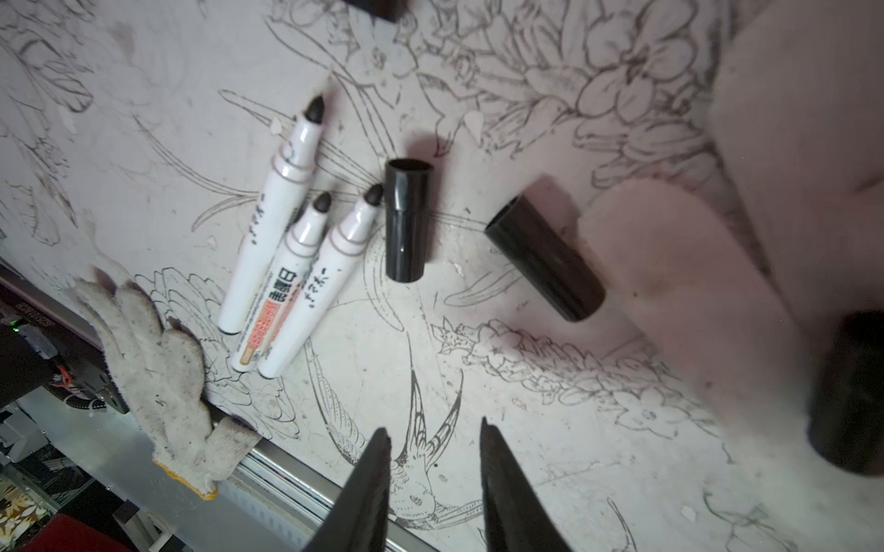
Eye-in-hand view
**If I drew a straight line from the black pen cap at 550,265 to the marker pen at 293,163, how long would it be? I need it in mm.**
81

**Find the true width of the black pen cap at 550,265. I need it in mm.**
13

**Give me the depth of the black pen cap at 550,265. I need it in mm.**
81

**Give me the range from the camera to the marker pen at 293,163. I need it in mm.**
96

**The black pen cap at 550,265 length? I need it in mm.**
35

